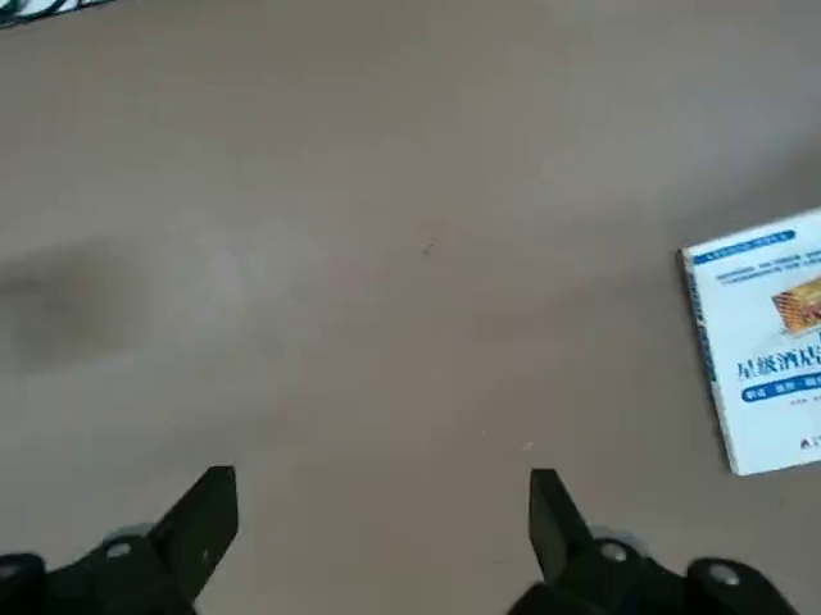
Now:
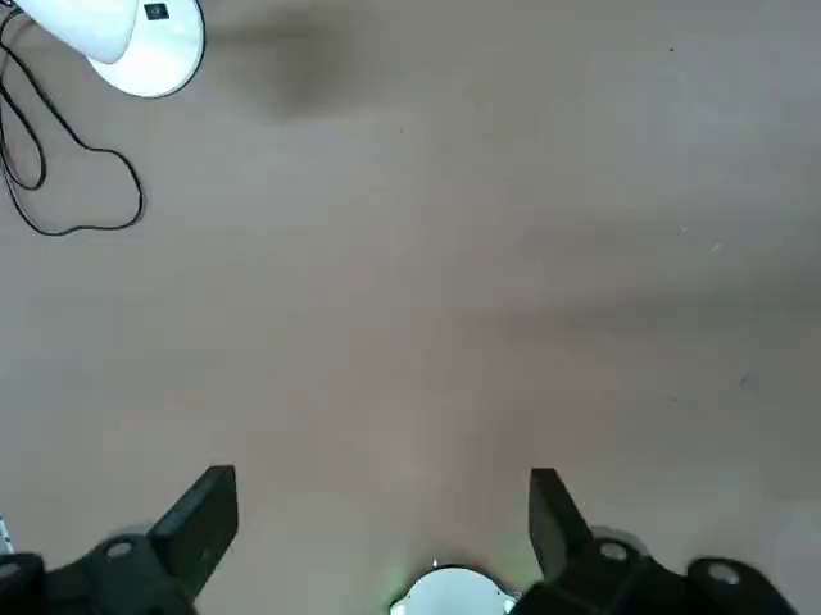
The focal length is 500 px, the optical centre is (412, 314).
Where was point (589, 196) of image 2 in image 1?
[376, 410]
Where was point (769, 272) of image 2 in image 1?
[592, 463]
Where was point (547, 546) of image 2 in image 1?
on the gripper
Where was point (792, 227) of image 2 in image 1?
[604, 414]
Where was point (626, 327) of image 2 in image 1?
[451, 543]
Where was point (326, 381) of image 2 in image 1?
out of view
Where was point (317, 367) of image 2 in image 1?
out of view
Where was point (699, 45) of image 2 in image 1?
[455, 244]
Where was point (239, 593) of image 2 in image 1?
out of view
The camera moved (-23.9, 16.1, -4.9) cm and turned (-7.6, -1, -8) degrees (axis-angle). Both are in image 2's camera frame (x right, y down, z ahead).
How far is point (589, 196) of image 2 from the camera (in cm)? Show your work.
In image 1: (376, 410)
Lens distortion: small
With the camera's turn undone = (376, 410) rotated by (7.6, 1, 8) degrees = (377, 337)
Shift in x = 377 - 589 = -212 px
Pixels from centre = 377 - 412 = -35 px
Depth = (focal length * move right - pixels from centre * move ahead) / shift = (500 * (-23.9) - (-35) * (-4.9)) / (-212) = (-11950 - 171.5) / (-212) = -12121.5 / (-212) = 57.2 cm
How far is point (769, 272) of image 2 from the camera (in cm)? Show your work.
In image 1: (592, 463)
Lens distortion: small
With the camera's turn undone = (592, 463) rotated by (7.6, 1, 8) degrees = (578, 417)
Shift in x = 578 - 769 = -191 px
Pixels from centre = 578 - 412 = 166 px
Depth = (focal length * move right - pixels from centre * move ahead) / shift = (500 * (-23.9) - 166 * (-4.9)) / (-191) = (-11950 - (-813.4)) / (-191) = -11136.6 / (-191) = 58.3 cm
